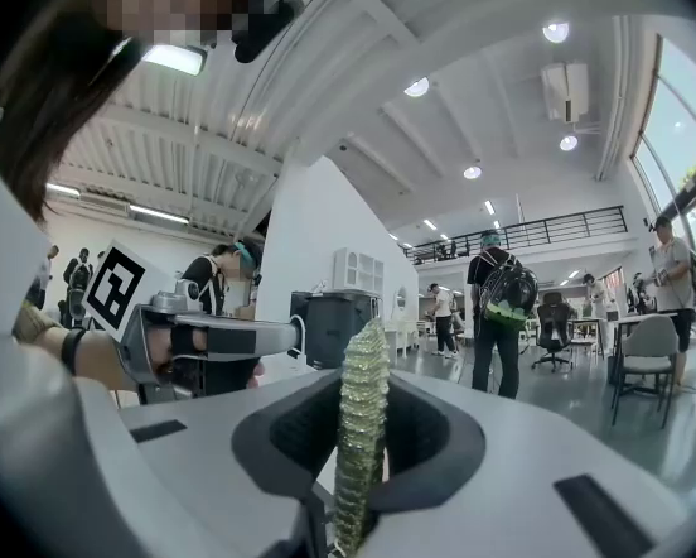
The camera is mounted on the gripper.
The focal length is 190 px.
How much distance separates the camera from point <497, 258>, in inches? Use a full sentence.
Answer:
In camera coordinates, point <497, 258> has a depth of 48.3 in.
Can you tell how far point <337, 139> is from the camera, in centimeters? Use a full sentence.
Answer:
Point <337, 139> sits 142.6 cm from the camera.
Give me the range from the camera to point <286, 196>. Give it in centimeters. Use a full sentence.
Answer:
In camera coordinates, point <286, 196> has a depth of 169.4 cm.
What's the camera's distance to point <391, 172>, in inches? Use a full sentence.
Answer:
Point <391, 172> has a depth from the camera of 209.9 in.
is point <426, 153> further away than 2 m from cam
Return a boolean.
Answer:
true
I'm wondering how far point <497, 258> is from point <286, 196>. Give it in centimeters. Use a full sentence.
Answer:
The 3D distance between point <286, 196> and point <497, 258> comes to 192.4 cm.
